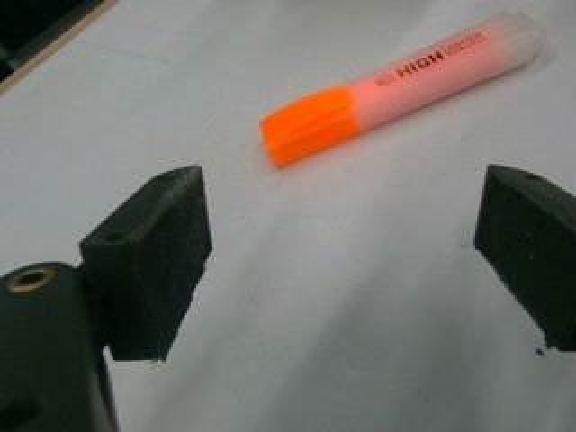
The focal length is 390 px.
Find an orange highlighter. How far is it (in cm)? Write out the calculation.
Position in the image: (402, 85)
Edges: (263, 145), (538, 28)
Size in the image = sqrt((538 - 263)^2 + (145 - 28)^2) = 299 px
Actual size ≈ 12.0 cm
Distance = focal length * actual size / size in the image = 390 * 12.0 / 299 = 15.7 cm
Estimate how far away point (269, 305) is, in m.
0.136
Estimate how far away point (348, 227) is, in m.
0.144
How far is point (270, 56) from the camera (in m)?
0.226
